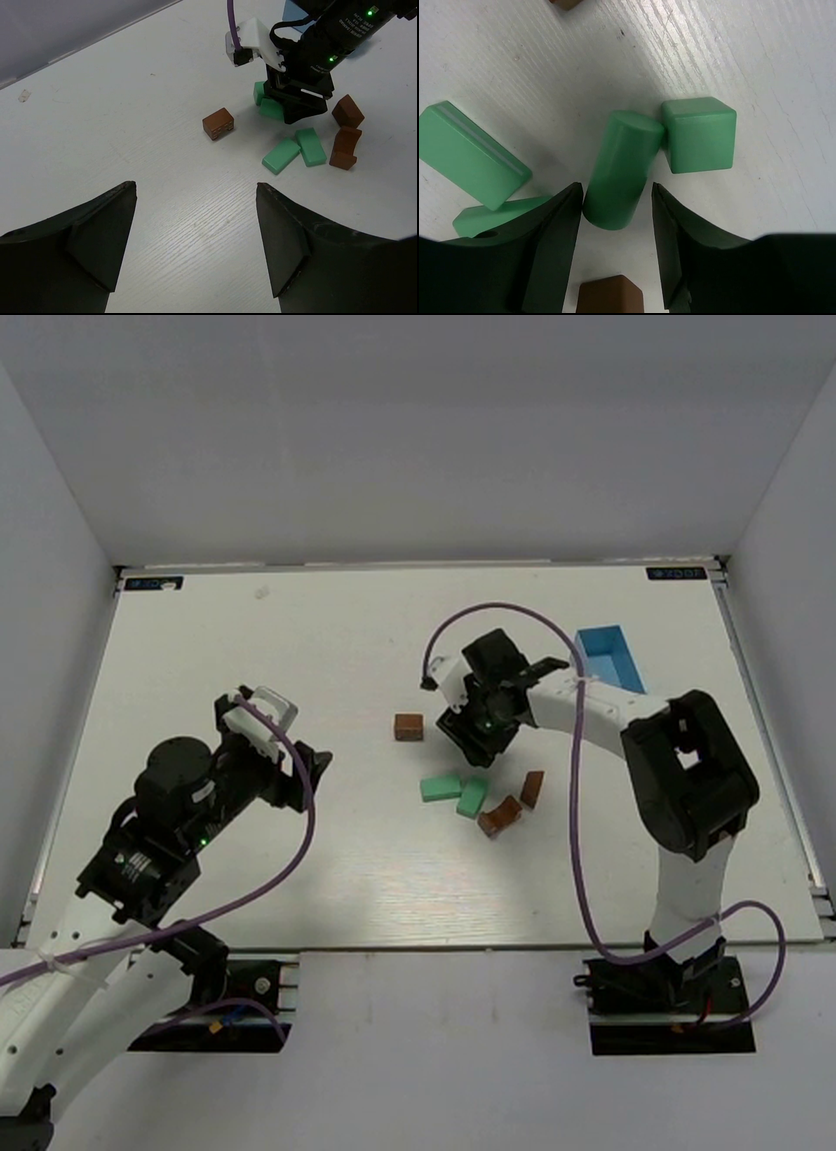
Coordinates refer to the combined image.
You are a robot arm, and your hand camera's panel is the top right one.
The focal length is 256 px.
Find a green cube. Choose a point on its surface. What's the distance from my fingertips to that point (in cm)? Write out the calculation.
Where the fingertips would meet: pixel (616, 188), depth ≈ 14.9 cm
Green cube: pixel (699, 133), depth ≈ 11.5 cm
Ahead = object depth - fingertip depth = 11.5 - 14.9 = -3.4 cm
Right of the fingertips ≈ 3.9 cm
Down from the fingertips ≈ -2.8 cm
Total distance = √(ahead² + right² + down²) = √((-3.4)² + 3.9² + (-2.8)²) = 5.9 cm
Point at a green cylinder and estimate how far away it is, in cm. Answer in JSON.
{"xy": [622, 169], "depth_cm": 12.3}
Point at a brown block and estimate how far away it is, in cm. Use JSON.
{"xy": [610, 297], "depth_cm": 17.7}
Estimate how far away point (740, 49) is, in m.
0.13
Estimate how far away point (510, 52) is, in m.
0.13
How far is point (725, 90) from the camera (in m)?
0.14
